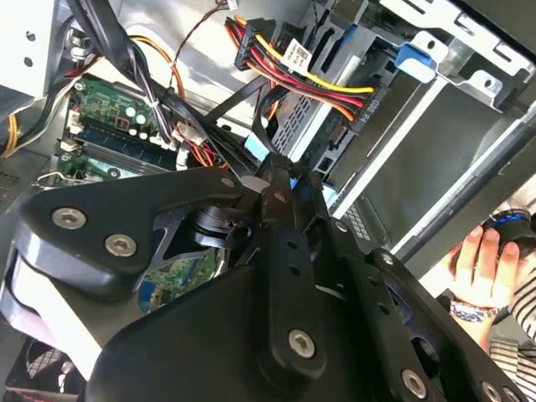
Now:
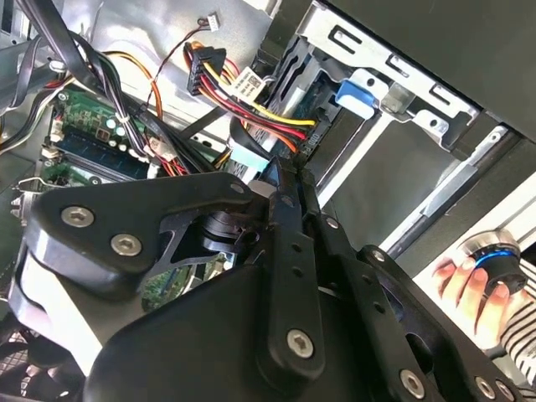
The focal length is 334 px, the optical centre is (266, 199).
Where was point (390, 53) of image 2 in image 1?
[459, 11]
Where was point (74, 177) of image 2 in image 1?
[91, 171]
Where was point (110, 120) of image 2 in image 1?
[129, 108]
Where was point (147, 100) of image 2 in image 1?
[169, 85]
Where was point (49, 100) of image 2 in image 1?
[66, 91]
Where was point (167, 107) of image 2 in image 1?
[186, 92]
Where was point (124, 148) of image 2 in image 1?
[145, 136]
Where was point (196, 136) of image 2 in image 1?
[217, 120]
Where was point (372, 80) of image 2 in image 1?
[432, 43]
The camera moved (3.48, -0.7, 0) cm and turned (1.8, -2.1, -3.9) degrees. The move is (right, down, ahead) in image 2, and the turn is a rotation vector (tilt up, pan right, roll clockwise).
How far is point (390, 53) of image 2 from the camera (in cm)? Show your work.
Match in image 1: (459, 11)
Lens distortion: small
With the camera's turn undone = (459, 11) rotated by (-1.8, 2.1, 3.9) degrees = (484, 34)
Disparity in x = 484 - 390 = 94 px
Pixels from centre = 484 - 266 = 218 px
Depth = (focal length · move right - pixels from centre · move ahead) / disparity = (334 · 3.48 - 218 · 0) / 94 = (1162.32 - 0) / 94 = 1162.32 / 94 = 12.4 cm
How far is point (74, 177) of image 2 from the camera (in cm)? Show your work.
Match in image 1: (91, 171)
Lens distortion: small
With the camera's turn undone = (91, 171) rotated by (-1.8, 2.1, 3.9) degrees = (109, 171)
Disparity in x = 109 - 74 = 35 px
Pixels from centre = 109 - 266 = -157 px
Depth = (focal length · move right - pixels from centre · move ahead) / disparity = (334 · 3.48 - (-157) · 0) / 35 = (1162.32 - 0) / 35 = 1162.32 / 35 = 33.2 cm
